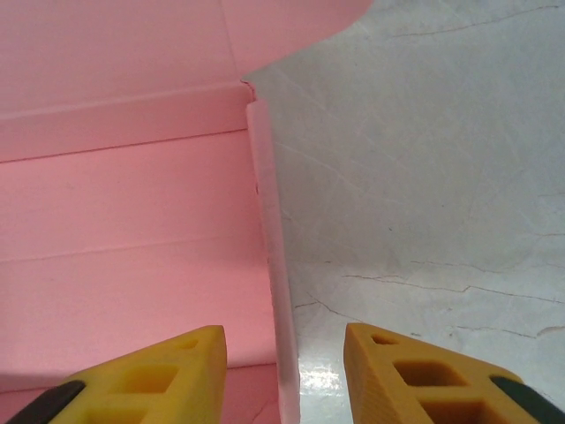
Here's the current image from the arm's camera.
Operator: Looking at this frame, how far are the fingertips from the salmon-pink cardboard paper box at column 142, row 238? [cm] Tell me briefly.
Robot: 8.4 centimeters, roughly.
Operator: how far sideways is the lid at column 71, row 53 from the tool tip
[cm] Tell me briefly.
Robot: 8.7 centimeters to the left to line up with the lid at column 71, row 53.
Operator: Approach-axis distance from fingertips to the lid at column 71, row 53, please. [cm] Tell me briefly.
Robot: Roughly 8.8 centimeters ahead of the tips.
